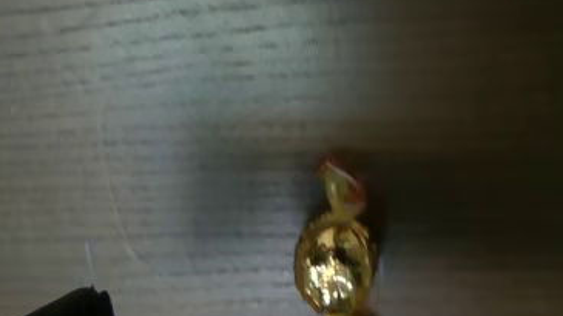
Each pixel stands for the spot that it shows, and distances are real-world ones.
Measured point to point, pixel x=552, y=305 and pixel x=517, y=77 are 6.5cm apart.
The camera depth at pixel x=552, y=305 is 13.1cm.
Measured point to point, pixel x=525, y=168 and pixel x=36, y=25 are 12.5cm apart.
From where the picture was taken, pixel x=136, y=16 is about 12.5cm away.
Along the camera's viewing axis, pixel x=5, y=213 is 14.7cm out.
